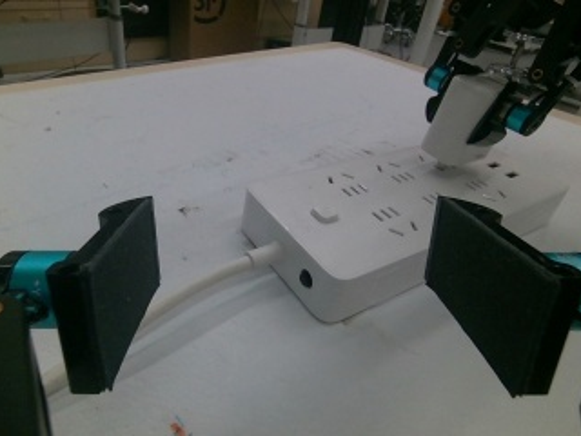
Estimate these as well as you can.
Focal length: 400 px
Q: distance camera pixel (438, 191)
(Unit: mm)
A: roughly 252 mm
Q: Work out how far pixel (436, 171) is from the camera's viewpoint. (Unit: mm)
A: roughly 273 mm
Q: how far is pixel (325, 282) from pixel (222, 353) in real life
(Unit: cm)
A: roughly 5.5 cm
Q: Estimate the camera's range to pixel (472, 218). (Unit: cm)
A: roughly 9.4 cm
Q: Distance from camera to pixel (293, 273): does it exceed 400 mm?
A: no
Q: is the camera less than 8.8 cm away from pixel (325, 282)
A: no
